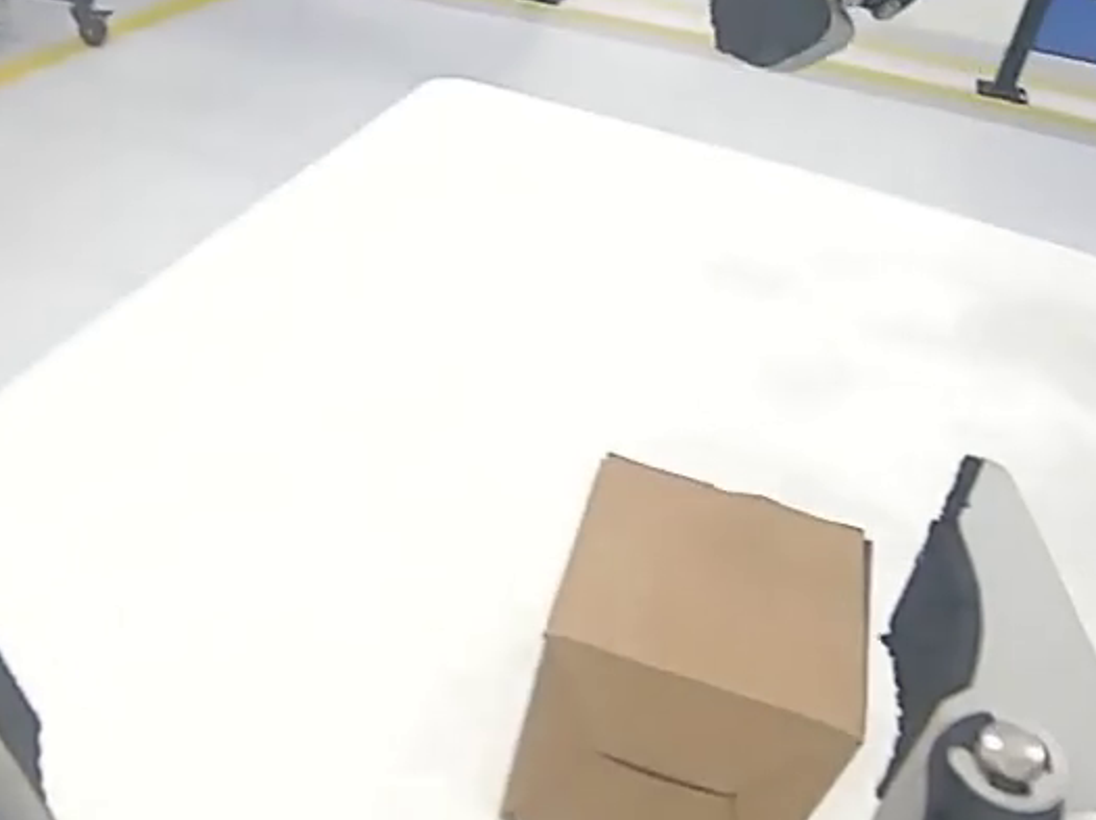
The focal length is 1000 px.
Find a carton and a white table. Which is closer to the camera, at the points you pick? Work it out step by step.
Carton: pixel (696, 687), depth: about 23.5 cm
White table: pixel (1059, 391), depth: about 53.1 cm
Compare the depths: 23.5 < 53.1
Closer to the camera: carton
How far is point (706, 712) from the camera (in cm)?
23.8
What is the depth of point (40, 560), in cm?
35.1
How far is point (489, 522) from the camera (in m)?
0.395
